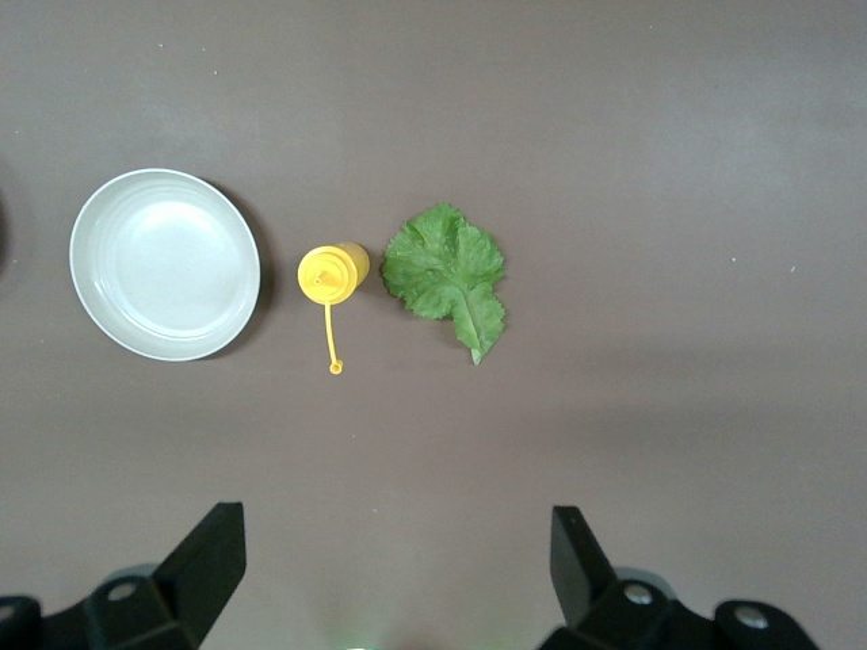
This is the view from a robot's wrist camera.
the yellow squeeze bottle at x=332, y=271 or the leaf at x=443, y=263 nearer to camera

The yellow squeeze bottle.

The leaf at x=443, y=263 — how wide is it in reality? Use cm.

13.9 cm.

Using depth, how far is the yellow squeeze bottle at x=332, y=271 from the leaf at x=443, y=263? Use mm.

164 mm.

